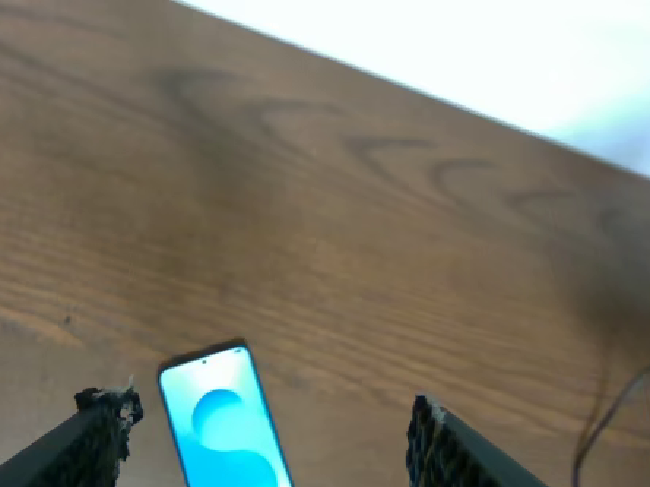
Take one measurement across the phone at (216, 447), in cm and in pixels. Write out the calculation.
True size ~ 7.4 cm
Opposite edges: (180, 459), (273, 431)
Size in the image = sqrt((273 - 180)**2 + (459 - 431)**2) = 97 px
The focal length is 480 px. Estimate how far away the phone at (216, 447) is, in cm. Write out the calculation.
Distance from the camera = focal length * true size / size in the image = 480 * 7.4 / 97 = 36.6 cm
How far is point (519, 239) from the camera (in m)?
0.524
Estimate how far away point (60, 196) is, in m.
0.386
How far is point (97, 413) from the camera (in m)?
0.088
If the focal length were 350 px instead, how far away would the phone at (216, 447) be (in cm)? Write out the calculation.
Distance from the camera = focal length * true size / size in the image = 350 * 7.4 / 97 = 26.7 cm
